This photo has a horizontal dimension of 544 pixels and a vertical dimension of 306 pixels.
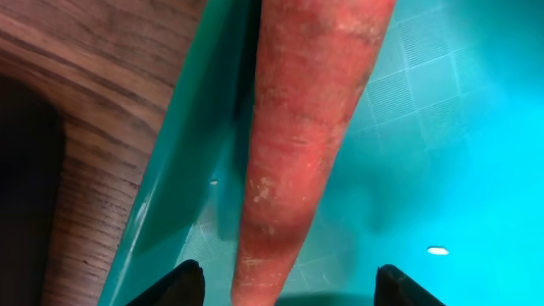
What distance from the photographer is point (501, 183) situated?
0.10 metres

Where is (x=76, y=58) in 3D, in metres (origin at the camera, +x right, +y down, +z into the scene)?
(-0.057, -0.027, 0.100)

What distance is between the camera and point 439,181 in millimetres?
101

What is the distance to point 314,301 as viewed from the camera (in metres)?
0.12

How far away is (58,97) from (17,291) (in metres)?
0.07

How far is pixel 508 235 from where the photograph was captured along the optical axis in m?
0.11

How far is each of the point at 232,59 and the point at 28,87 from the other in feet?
0.21

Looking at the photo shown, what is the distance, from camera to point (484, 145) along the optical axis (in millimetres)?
97

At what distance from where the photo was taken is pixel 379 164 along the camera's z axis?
0.328ft

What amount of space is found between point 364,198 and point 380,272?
2.3 cm

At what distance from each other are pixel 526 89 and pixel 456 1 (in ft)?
0.11

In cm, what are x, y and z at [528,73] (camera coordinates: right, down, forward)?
(7.3, -2.3, 9.0)

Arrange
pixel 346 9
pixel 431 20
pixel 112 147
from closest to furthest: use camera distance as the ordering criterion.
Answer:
pixel 346 9 → pixel 431 20 → pixel 112 147

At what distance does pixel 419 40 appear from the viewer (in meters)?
0.09

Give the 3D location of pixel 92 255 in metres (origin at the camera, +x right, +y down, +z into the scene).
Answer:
(-0.063, 0.036, 0.118)

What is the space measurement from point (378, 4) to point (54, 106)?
9.6 cm

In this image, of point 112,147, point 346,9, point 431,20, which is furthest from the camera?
point 112,147

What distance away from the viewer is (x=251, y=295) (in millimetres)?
97

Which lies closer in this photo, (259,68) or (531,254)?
(259,68)

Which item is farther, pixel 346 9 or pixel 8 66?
pixel 8 66

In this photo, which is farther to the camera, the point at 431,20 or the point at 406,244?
the point at 406,244

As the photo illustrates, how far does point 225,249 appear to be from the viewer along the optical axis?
4.35 inches
